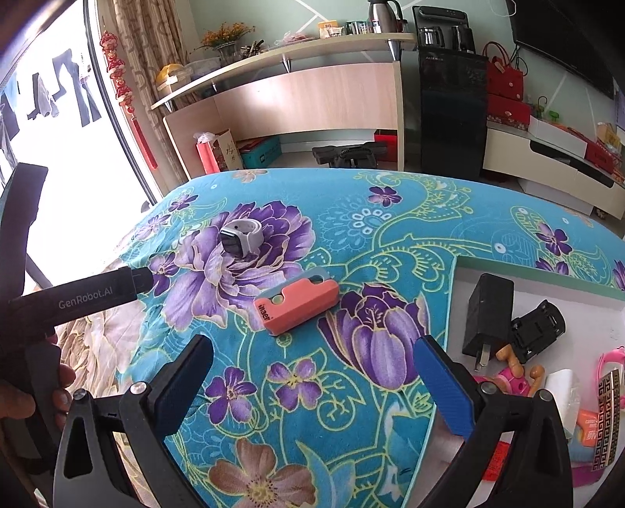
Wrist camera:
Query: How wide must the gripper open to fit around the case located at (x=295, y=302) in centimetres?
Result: 3.9 centimeters
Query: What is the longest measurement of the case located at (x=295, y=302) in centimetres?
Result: 6.8 centimeters
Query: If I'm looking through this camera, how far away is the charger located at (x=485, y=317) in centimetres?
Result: 12.6 centimeters
